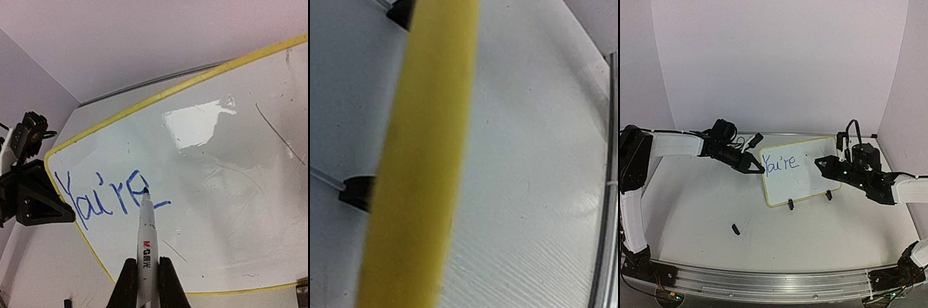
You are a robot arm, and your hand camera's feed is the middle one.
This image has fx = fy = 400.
- Please compare the spot at pixel x=461, y=260 and the spot at pixel x=544, y=152 and say which is nearer to the camera. Answer in a sentence.
- Of the spot at pixel x=461, y=260 and the spot at pixel x=544, y=152, the shallower in depth is the spot at pixel x=461, y=260.
- Guess how far the spot at pixel x=374, y=43 is from the lens. (in m) Answer in a sentence.
- The camera's distance to the spot at pixel x=374, y=43 comes out to 0.281 m.
- Which of the spot at pixel x=393, y=47 and the spot at pixel x=438, y=70 is at the front, depth-wise? Answer in a sentence.
- Out of the spot at pixel x=393, y=47 and the spot at pixel x=438, y=70, closest to the camera is the spot at pixel x=438, y=70.
- how far is the spot at pixel x=534, y=21 from the spot at pixel x=374, y=43 in real life
(in m) Answer in a sentence.
- The distance of the spot at pixel x=374, y=43 from the spot at pixel x=534, y=21 is about 0.285 m.
